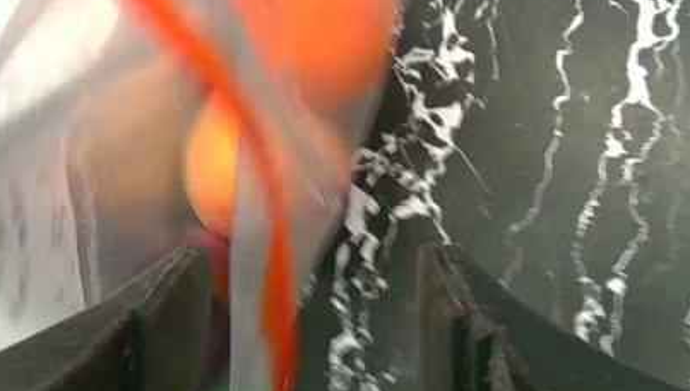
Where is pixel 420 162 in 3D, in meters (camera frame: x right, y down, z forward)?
(0.041, -0.018, 0.405)

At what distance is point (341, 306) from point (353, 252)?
0.100ft

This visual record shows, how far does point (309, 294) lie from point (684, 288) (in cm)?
19.7

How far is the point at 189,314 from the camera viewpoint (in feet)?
0.434

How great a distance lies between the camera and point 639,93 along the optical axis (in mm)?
368

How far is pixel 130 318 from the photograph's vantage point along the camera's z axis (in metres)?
0.104

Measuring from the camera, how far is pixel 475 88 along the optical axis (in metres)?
0.396

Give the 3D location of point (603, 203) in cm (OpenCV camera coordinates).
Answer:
(13.0, 0.4, 37.3)

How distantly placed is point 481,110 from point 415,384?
15.2 centimetres

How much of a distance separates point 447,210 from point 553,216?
5.5 centimetres

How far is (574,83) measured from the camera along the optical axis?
37.8 centimetres

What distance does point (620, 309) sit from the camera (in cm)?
37.0

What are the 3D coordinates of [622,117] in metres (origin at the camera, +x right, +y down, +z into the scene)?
(0.139, -0.039, 0.371)

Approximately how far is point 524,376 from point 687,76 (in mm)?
327

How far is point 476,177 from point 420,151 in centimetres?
3.4

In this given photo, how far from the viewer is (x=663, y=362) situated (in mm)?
363

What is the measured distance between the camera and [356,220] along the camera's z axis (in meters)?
0.417

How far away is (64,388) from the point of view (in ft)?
0.262
